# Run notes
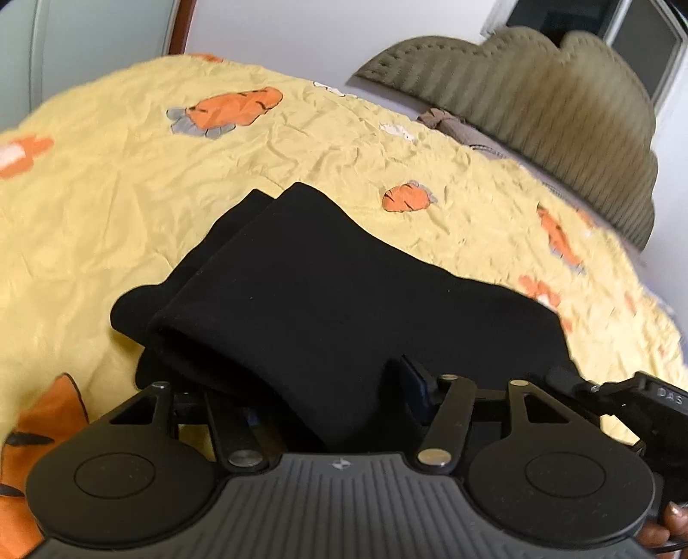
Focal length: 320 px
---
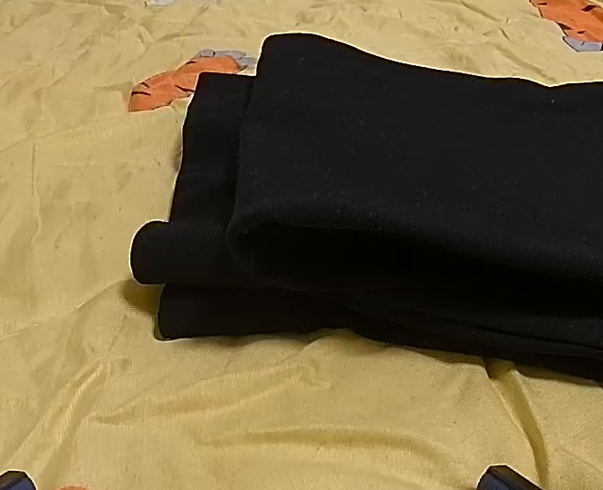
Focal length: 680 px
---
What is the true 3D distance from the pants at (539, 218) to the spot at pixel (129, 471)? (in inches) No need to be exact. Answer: 5 inches
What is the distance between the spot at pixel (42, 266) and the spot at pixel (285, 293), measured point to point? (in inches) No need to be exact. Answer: 3 inches
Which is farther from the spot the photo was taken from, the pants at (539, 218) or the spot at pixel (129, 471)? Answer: The pants at (539, 218)
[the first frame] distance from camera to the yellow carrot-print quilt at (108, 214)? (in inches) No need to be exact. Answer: 7 inches
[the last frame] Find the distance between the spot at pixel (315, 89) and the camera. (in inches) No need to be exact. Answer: 10 inches
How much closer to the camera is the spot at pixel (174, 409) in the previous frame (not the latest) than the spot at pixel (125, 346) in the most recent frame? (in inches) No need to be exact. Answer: 4 inches
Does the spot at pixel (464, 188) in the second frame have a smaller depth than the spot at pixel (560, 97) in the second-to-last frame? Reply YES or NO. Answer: YES
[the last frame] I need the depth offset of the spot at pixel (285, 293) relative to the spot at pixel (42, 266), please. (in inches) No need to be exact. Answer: -1 inch
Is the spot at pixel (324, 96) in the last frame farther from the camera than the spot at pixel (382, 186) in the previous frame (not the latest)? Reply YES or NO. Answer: NO
